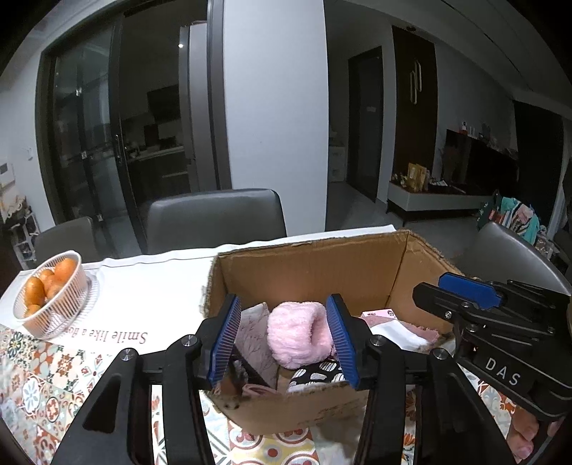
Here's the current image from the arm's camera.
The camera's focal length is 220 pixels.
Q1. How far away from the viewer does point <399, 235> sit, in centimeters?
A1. 24 cm

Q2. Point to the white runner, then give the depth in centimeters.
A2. <143, 286>, 38 cm

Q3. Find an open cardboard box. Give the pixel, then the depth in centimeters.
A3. <315, 268>, 24 cm

